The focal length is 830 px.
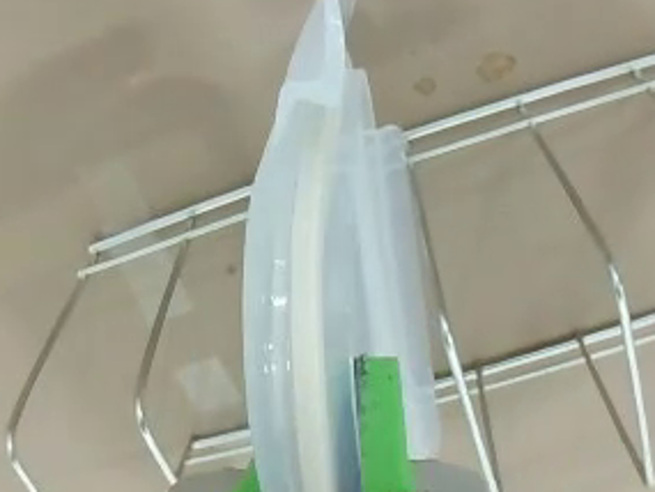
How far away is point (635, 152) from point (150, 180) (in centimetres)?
15.5

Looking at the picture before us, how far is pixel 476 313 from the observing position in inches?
11.04

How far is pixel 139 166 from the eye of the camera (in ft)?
0.862

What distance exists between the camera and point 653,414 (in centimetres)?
29.8

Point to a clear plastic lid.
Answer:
(318, 249)

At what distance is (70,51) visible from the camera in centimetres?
24.7

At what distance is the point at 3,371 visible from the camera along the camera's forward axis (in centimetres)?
30.1

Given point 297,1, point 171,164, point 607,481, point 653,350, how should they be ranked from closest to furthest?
point 297,1 → point 171,164 → point 653,350 → point 607,481

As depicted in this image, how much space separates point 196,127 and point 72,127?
0.134 feet

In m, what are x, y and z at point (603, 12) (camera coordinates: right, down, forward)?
(0.082, -0.070, 0.235)

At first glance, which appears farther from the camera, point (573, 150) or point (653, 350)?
point (653, 350)

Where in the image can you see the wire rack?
(591, 226)

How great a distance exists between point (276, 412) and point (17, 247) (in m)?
0.191

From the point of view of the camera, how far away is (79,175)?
26.5cm

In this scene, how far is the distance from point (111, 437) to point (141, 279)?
73 millimetres

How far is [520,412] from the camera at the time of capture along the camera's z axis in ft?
0.980

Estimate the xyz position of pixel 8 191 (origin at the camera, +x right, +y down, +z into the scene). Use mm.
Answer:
(-108, -18, 268)

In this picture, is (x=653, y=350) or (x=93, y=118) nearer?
(x=93, y=118)

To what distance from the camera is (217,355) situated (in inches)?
11.51
